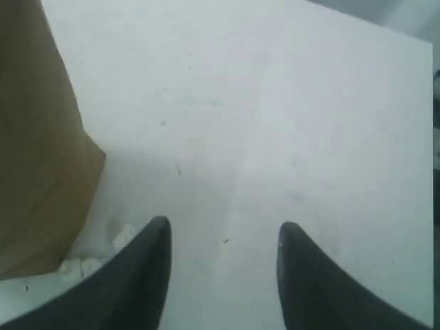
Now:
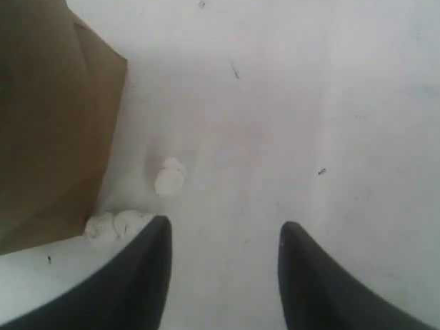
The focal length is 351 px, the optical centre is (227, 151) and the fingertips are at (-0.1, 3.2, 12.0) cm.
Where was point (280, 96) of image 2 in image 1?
[205, 190]
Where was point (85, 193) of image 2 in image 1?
[67, 242]
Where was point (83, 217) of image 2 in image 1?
[60, 259]
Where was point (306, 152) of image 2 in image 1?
[217, 227]
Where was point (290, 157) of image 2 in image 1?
[206, 229]
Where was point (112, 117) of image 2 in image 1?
[92, 193]
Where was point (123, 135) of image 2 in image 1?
[97, 205]
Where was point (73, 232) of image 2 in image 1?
[52, 269]
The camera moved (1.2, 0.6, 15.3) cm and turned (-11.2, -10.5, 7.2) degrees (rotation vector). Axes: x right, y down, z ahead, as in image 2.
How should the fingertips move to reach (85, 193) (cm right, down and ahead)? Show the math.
Same point in image 1: (67, 242)
Lens distortion: small
Corrected for the turn = (67, 242) rotated by (11.2, 10.5, -7.2) degrees = (151, 182)
Disparity in x = 151 − 85 = 66 px
Pixels from centre = 151 − 227 = -76 px
Depth = (focal length × move right − pixels from centre × move ahead) / disparity = (351 × 1.2 − (-76) × 15.3) / 66 = (421.2 − (-1162.8)) / 66 = 1584 / 66 = 24.0 cm
Right of the camera = (x − centre x) × depth / focal length = (85 − 227) × 24.0 / 351 = -9.7 cm
Down from the camera = (y − centre y) × depth / focal length = (193 − 151) × 24.0 / 351 = 2.9 cm
Offset = (right, down, depth) − fingertips = (-9.7, 2.9, 24.0) − (-0.1, 3.2, 12.0) = (-9.6, -0.3, 12.0) cm
Between the fingers? no
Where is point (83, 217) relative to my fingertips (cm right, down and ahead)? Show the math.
Same point in image 1: (60, 259)
Lens distortion: small
Corrected for the turn = (60, 259) rotated by (11.2, 10.5, -7.2) degrees = (147, 197)
Disparity in x = 147 − 83 = 64 px
Pixels from centre = 147 − 227 = -80 px
Depth = (focal length × move right − pixels from centre × move ahead) / disparity = (351 × 1.2 − (-80) × 15.3) / 64 = (421.2 − (-1224)) / 64 = 1645.2 / 64 = 25.7 cm
Right of the camera = (x − centre x) × depth / focal length = (83 − 227) × 25.7 / 351 = -10.5 cm
Down from the camera = (y − centre y) × depth / focal length = (217 − 151) × 25.7 / 351 = 4.8 cm
Offset = (right, down, depth) − fingertips = (-10.5, 4.8, 25.7) − (-0.1, 3.2, 12.0) = (-10.4, 1.6, 13.7) cm
Between the fingers? no
